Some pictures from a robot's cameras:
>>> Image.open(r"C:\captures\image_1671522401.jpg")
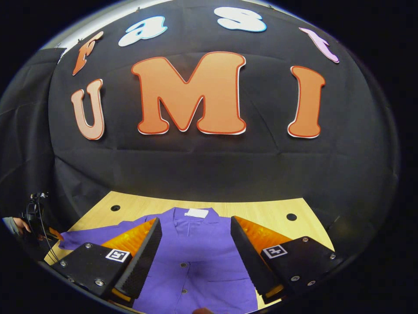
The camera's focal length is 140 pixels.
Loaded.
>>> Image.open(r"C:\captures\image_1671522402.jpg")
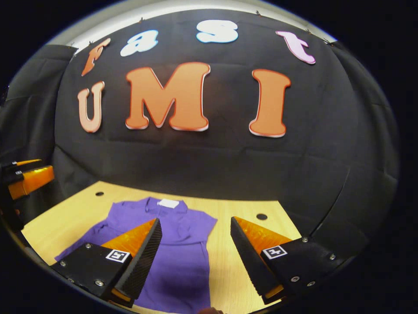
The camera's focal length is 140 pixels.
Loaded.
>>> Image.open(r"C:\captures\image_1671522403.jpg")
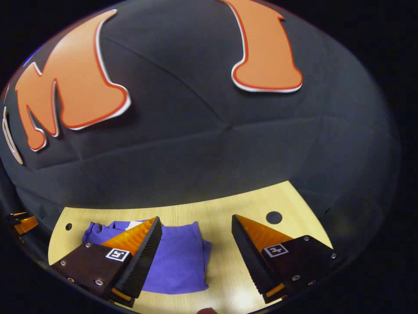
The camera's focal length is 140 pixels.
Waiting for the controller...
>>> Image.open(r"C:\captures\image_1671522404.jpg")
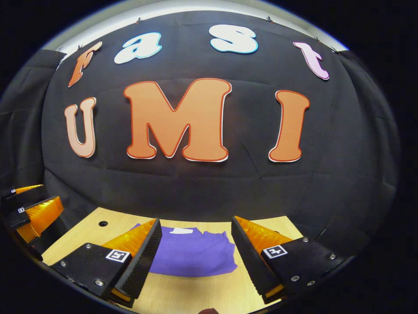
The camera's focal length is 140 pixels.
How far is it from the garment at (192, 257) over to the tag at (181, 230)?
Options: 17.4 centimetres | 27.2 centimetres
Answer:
17.4 centimetres
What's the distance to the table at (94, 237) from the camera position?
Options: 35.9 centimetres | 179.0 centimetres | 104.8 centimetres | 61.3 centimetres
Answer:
35.9 centimetres
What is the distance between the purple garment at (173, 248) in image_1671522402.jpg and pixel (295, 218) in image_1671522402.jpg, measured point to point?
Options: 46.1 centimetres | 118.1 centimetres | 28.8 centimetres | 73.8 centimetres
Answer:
73.8 centimetres
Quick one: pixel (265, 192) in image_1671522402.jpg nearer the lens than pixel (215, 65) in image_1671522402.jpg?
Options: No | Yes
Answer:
No
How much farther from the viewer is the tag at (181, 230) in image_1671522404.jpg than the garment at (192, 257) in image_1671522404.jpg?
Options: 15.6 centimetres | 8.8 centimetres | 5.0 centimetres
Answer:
15.6 centimetres
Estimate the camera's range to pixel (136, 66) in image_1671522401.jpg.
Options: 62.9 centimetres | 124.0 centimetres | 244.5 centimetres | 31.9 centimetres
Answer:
31.9 centimetres
